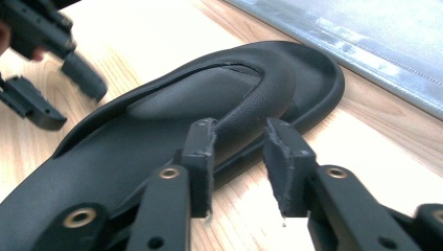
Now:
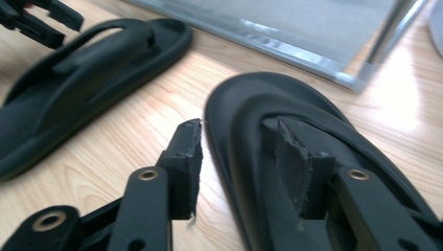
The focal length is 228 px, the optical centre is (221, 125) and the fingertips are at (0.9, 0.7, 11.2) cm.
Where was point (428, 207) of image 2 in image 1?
out of view
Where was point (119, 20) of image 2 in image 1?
[245, 52]
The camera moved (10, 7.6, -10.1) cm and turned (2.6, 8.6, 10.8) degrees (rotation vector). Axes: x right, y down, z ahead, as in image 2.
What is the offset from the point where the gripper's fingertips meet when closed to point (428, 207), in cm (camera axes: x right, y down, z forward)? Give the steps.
Match in image 1: out of view, so can't triangulate
Depth ≈ 13.6 cm
Right of the camera ≈ 12.5 cm
Down from the camera ≈ 5.0 cm
Offset = (right, down, depth) - fingertips = (12.5, 5.0, 13.6) - (0.9, 0.7, 11.2) = (11.6, 4.3, 2.4) cm
Is that point where the fingertips would close? no
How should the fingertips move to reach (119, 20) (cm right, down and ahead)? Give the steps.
Match in image 1: (245, 52)
Lens distortion: small
Without the rotation = (245, 52) rotated by (-2.6, -8.6, -10.8) degrees = (198, 63)
Parallax in x = 198 - 119 = 79 px
Pixels from centre = 198 - 221 = -23 px
Depth = (focal length * move right - pixels from centre * move ahead) / parallax = (228 * 10 - (-23) * (-10.1)) / 79 = (2280 - 232.3) / 79 = 2047.7 / 79 = 25.9 cm
Right of the camera = (x - centre x) * depth / focal length = (119 - 221) * 25.9 / 228 = -11.6 cm
Down from the camera = (y - centre y) * depth / focal length = (20 - 125) * 25.9 / 228 = -11.9 cm
Offset = (right, down, depth) - fingertips = (-11.6, -11.9, 25.9) - (0.9, 0.7, 11.2) = (-12.5, -12.6, 14.7) cm
Is that point where the fingertips would close? no
